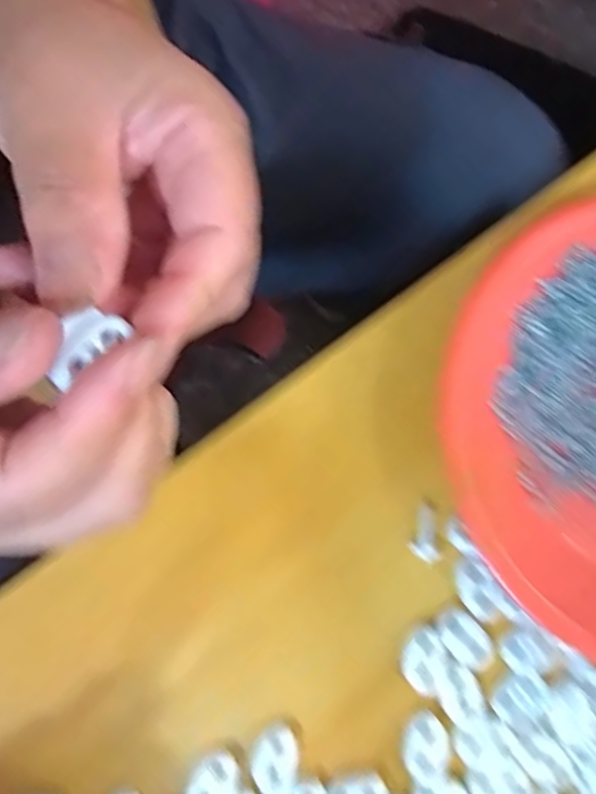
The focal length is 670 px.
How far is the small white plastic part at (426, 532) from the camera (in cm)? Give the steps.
Opposite edges: (421, 502), (427, 563)
Actual span ≈ 2.5 cm
Span in pixels = √((427 − 421)² + (563 − 502)²) = 61 px
Depth = focal length × actual span / span in pixels = 670 × 2.5 / 61 = 27.5 cm
